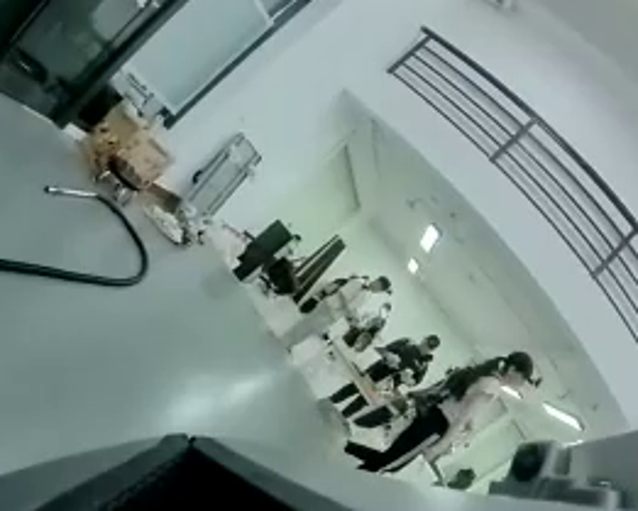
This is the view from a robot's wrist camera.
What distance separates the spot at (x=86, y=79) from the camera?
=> 229.8 cm
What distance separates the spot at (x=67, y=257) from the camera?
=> 141.2 cm
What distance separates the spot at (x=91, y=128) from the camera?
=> 266.9 cm
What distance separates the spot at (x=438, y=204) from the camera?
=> 568.3 cm
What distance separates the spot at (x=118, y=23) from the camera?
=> 216.3 cm
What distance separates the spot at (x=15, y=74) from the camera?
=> 180.7 cm
